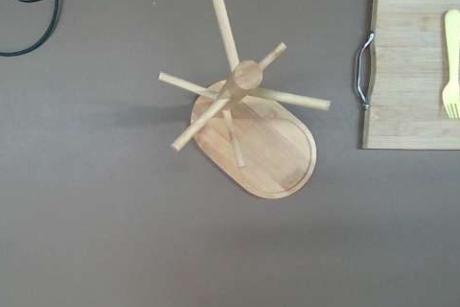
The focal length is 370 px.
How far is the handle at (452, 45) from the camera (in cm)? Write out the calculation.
Real size: about 9.8 cm
Edges: (452, 10), (452, 78)
Size in the image = 78 - 10 = 68 px
Depth = focal length * real size / size in the image = 370 * 9.8 / 68 = 53.3 cm
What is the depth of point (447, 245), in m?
0.618
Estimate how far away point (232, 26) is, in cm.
58.0
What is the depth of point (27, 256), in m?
0.633
